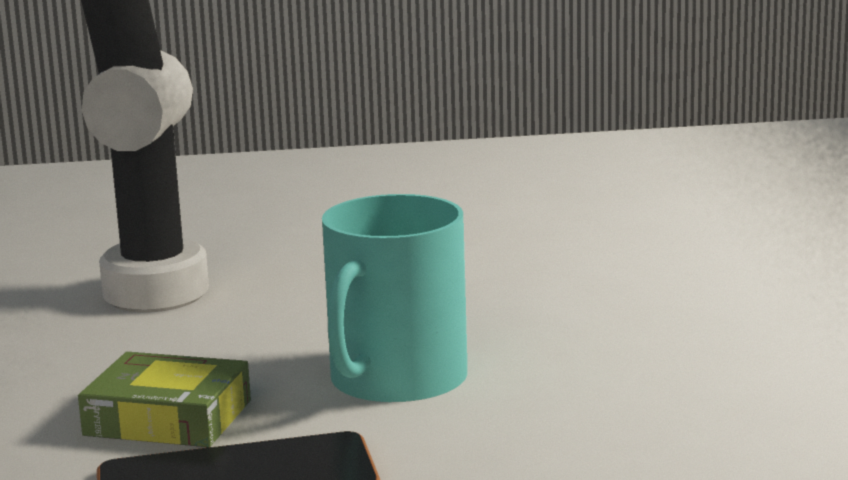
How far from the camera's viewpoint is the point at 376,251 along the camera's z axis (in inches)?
39.67

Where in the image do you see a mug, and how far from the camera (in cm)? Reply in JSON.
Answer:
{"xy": [395, 296], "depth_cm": 101.6}

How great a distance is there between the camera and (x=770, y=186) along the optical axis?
1446 millimetres

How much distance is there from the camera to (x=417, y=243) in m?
1.01

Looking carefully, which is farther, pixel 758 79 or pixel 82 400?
pixel 758 79

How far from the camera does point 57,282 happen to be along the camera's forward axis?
4.173ft

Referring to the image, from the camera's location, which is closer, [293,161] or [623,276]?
[623,276]

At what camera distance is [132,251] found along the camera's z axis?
1205 mm

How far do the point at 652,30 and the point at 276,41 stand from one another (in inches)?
30.75

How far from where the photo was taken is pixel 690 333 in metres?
1.13

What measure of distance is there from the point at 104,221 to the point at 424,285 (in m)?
0.48

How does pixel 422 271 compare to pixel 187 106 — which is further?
pixel 187 106

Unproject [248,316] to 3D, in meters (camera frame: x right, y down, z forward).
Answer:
(-0.127, 0.056, 1.190)

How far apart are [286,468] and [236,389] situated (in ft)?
0.33

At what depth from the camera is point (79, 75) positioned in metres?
3.06

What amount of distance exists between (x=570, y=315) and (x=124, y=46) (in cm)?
36.9

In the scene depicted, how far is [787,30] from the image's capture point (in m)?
3.44

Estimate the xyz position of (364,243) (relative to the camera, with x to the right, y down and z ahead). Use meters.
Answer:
(-0.037, 0.002, 1.008)
